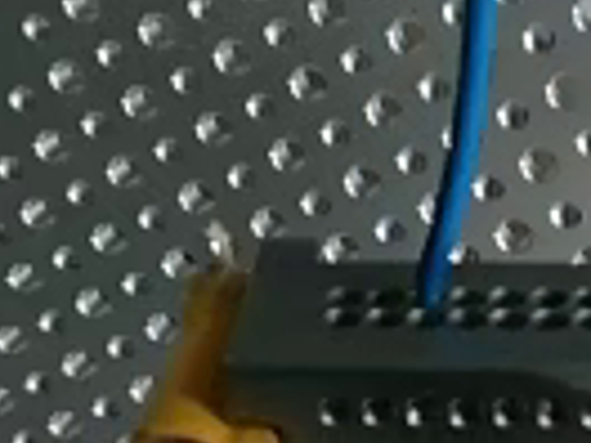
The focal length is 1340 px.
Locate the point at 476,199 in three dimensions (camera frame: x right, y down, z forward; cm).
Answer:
(4.4, -0.5, 32.9)

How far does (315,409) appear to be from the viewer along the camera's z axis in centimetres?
11.9

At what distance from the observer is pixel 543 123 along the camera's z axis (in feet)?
1.04

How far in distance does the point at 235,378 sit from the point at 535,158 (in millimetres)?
215

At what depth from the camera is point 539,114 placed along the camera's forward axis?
31.6 cm

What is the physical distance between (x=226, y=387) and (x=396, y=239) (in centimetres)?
22.3

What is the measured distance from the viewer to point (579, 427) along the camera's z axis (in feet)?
0.38

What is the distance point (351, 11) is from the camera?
320mm

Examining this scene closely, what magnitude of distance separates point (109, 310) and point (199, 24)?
0.282 ft

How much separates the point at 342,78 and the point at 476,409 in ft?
0.71

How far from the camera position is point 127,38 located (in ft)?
1.11

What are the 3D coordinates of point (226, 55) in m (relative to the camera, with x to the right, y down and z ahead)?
(-0.017, -0.041, 0.335)

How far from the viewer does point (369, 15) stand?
1.046ft

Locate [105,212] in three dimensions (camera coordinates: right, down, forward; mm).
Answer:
(-49, -3, 360)

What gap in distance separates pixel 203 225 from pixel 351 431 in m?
0.24

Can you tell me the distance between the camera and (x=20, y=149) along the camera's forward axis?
361mm

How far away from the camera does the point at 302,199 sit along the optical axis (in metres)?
0.34
